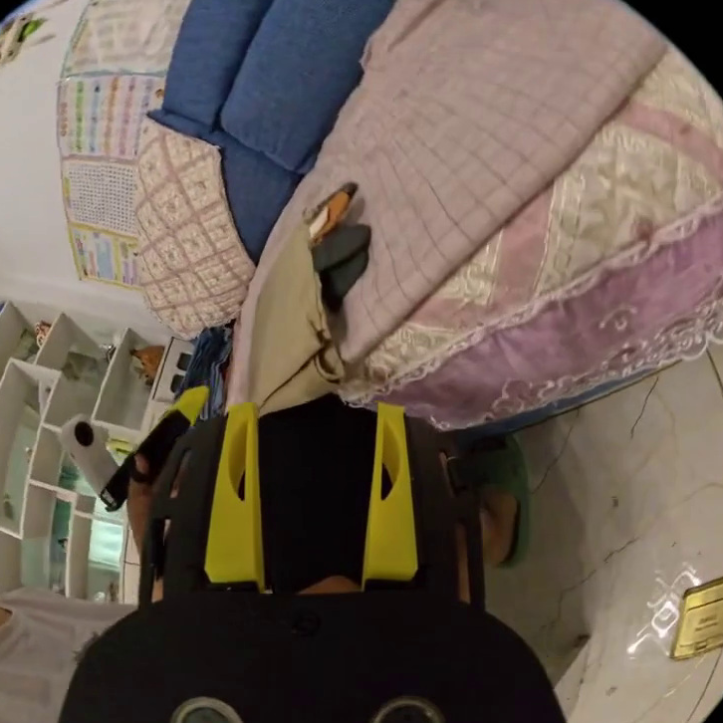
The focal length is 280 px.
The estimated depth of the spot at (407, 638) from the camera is 3.6 cm.
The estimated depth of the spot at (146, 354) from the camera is 193.6 cm.
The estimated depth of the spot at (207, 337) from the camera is 122.7 cm.
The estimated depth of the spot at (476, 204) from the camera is 16.4 cm.
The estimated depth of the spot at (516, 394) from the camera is 25.3 cm.
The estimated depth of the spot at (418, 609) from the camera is 4.1 cm.
